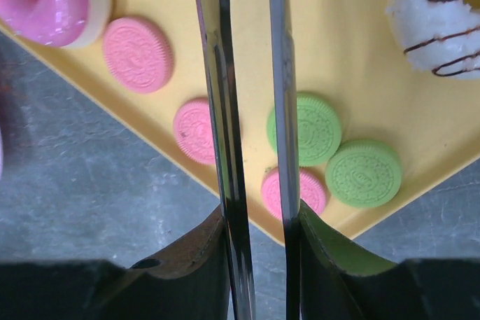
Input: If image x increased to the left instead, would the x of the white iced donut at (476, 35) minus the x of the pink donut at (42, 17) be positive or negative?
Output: Negative
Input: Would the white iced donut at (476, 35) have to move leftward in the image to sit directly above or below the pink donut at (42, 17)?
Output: Yes
